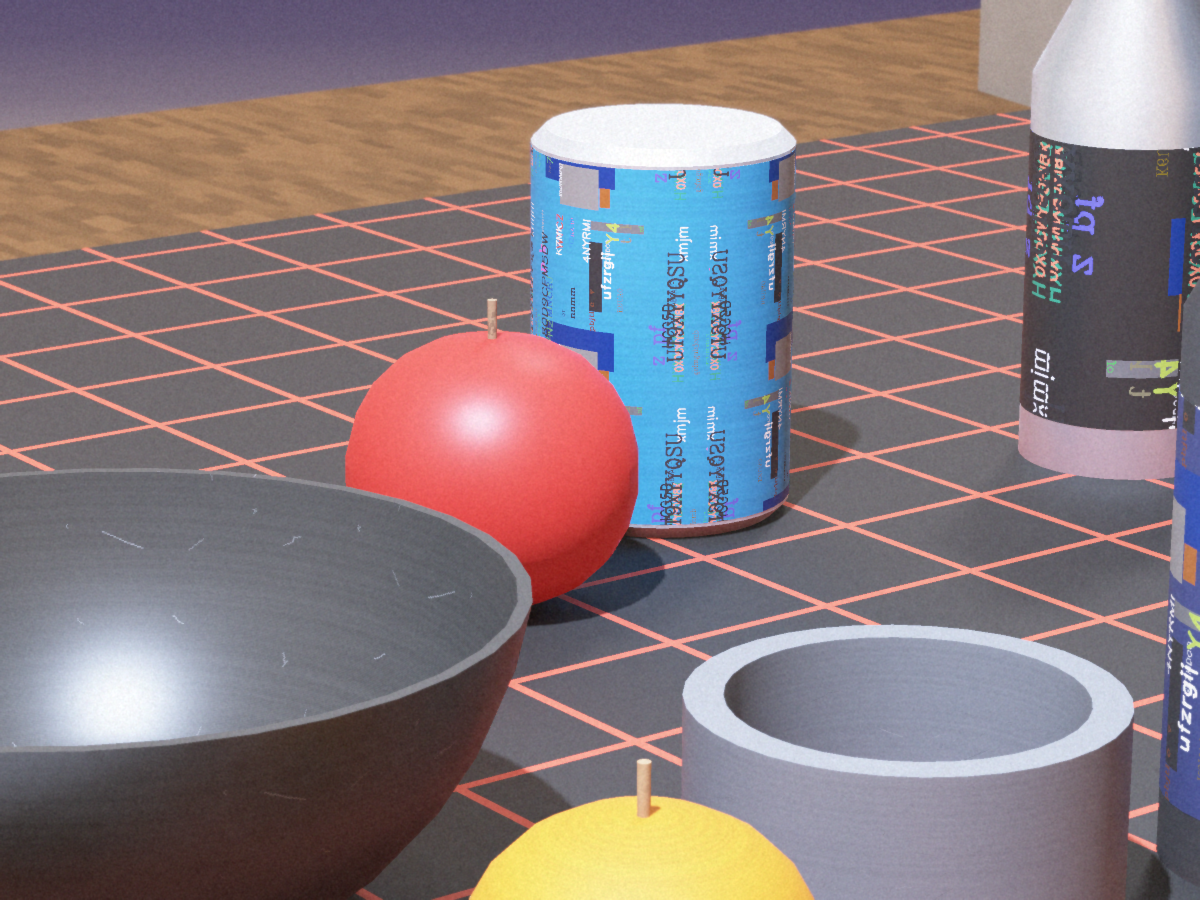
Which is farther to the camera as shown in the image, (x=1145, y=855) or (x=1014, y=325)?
(x=1014, y=325)

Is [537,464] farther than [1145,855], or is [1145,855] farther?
[537,464]

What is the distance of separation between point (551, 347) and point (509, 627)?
22.9 cm

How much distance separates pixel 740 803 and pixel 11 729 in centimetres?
18.2

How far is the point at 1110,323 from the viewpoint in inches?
42.29

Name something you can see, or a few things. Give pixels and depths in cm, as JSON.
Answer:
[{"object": "can", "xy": [676, 296], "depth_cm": 100.5}]

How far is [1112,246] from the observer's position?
3.504 ft

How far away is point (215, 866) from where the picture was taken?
27.18 inches

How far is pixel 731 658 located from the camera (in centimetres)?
78.4

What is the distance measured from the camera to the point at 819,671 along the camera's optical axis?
31.35 inches

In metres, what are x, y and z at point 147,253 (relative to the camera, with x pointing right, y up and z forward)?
(-0.167, 0.073, 1.365)

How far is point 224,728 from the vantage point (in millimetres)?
825

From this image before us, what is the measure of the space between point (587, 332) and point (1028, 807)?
0.320 meters

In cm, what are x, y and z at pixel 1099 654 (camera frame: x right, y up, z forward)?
(12.6, -5.2, 93.5)

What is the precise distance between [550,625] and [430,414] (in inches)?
2.58

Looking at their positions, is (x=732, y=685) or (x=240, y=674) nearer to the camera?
(x=732, y=685)

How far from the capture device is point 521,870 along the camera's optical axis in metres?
0.649

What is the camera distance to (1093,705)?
0.757m
